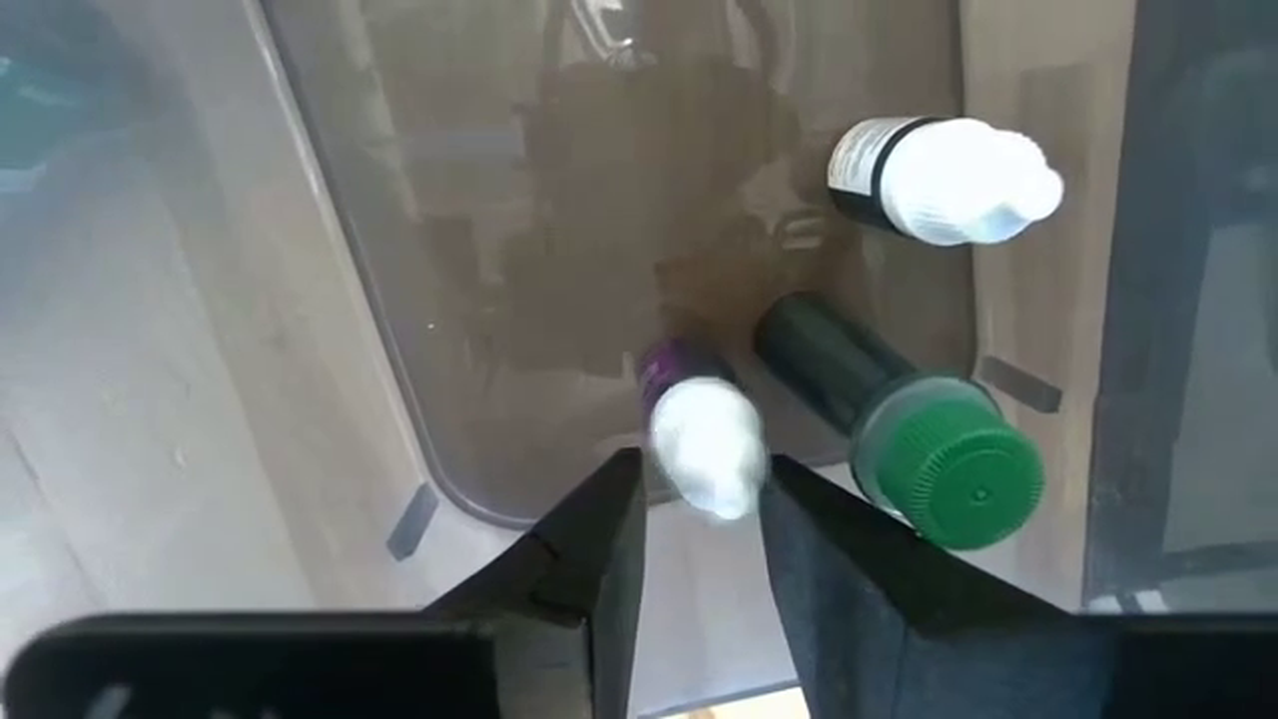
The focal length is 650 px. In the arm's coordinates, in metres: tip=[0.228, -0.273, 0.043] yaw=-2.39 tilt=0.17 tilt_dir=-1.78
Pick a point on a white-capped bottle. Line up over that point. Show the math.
White-capped bottle: pixel (703, 434)
Where the gripper would land: (704, 477)
Error right in the picture ≈ -0.002 m
Error up in the picture ≈ 0.010 m
Picture right, in the arm's axes = (cos(yaw), sin(yaw)) = (cos(-2.39), sin(-2.39)) = (-0.731, -0.683)
Picture up, in the arm's axes = (-sin(yaw), cos(yaw)) = (0.683, -0.731)
Move = error right × picture right + error up × picture up = -0.002 × (-0.731, -0.683) + 0.010 × (0.683, -0.731) = (0.008, -0.006) m
New position = tip + move = (0.228, -0.273) + (0.008, -0.006) = (0.236, -0.279) m
Length of the move = √(0.008² + (-0.006)²) = 0.010 m
Lined up already (within 0.02 m)? 0.010 < 0.02, so yes
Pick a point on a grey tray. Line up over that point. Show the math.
Grey tray: pixel (500, 300)
Where the gripper would land: (704, 477)
Error right in the picture ≈ -0.035 m
Error up in the picture ≈ 0.026 m
Picture right, in the arm's axes = (cos(yaw), sin(yaw)) = (cos(-2.39), sin(-2.39)) = (-0.731, -0.683)
Picture up, in the arm's axes = (-sin(yaw), cos(yaw)) = (0.683, -0.731)
Move = error right × picture right + error up × picture up = -0.035 × (-0.731, -0.683) + 0.026 × (0.683, -0.731) = (0.043, 0.005) m
New position = tip + move = (0.228, -0.273) + (0.043, 0.005) = (0.271, -0.268) m
Length of the move = √(0.043² + 0.005²) = 0.043 m
Lined up already (within 0.02 m)? 0.043 ≥ 0.02, so no
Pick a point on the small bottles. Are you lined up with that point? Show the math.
Small bottles: pixel (939, 178)
Where the gripper would land: (704, 477)
Error right in the picture ≈ 0.027 m
Error up in the picture ≈ 0.048 m
Picture right, in the arm's axes = (cos(yaw), sin(yaw)) = (cos(-2.39), sin(-2.39)) = (-0.731, -0.683)
Picture up, in the arm's axes = (-sin(yaw), cos(yaw)) = (0.683, -0.731)
Move = error right × picture right + error up × picture up = 0.027 × (-0.731, -0.683) + 0.048 × (0.683, -0.731) = (0.013, -0.054) m
New position = tip + move = (0.228, -0.273) + (0.013, -0.054) = (0.241, -0.327) m
Length of the move = √(0.013² + (-0.054)²) = 0.056 m
Lined up (within 0.02 m)? 0.056 ≥ 0.02, so no
